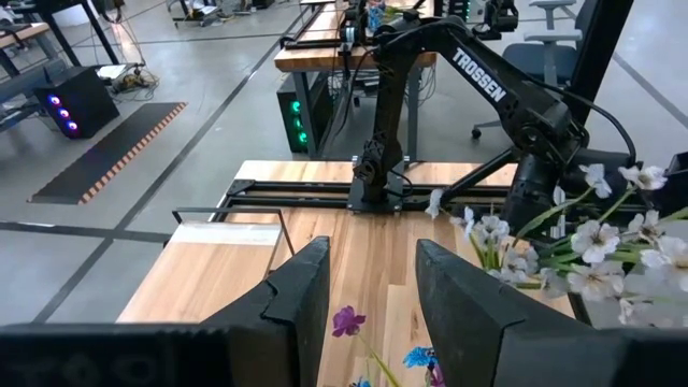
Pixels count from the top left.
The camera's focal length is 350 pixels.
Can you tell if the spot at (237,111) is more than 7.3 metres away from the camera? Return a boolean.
False

